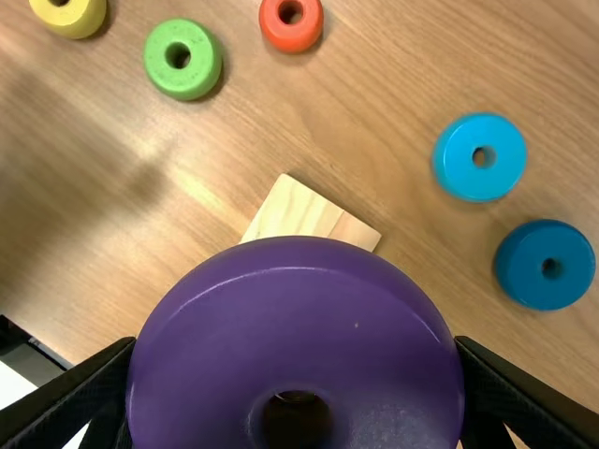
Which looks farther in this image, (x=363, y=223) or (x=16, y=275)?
(x=16, y=275)

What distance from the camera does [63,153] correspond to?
273 millimetres

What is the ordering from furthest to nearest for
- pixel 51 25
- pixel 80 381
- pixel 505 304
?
pixel 505 304 → pixel 51 25 → pixel 80 381

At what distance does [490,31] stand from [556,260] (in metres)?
0.170

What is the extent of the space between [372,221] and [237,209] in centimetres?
10.3

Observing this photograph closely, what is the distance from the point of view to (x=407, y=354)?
0.240 ft

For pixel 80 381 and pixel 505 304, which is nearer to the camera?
pixel 80 381

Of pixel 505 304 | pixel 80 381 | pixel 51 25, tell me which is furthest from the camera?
pixel 505 304

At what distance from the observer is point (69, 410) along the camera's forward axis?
0.061 meters

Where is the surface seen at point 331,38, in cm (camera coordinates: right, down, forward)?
(2.7, -13.4, 25.8)

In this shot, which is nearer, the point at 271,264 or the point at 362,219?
the point at 271,264

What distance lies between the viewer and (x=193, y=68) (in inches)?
9.63

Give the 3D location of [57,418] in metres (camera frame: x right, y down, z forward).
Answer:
(-0.038, 0.031, 0.058)

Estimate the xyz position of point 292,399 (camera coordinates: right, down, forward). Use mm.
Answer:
(0, 42, 88)

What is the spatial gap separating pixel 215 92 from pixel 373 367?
24.1cm

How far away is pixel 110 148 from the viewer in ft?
0.892

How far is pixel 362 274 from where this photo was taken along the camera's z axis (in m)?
0.072

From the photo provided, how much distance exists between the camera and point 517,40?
10.05 inches

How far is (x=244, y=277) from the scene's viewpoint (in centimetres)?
7.0

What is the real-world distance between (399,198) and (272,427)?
0.715ft

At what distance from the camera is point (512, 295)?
265 mm

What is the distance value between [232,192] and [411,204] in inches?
5.30

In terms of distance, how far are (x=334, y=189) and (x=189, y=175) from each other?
10.9cm
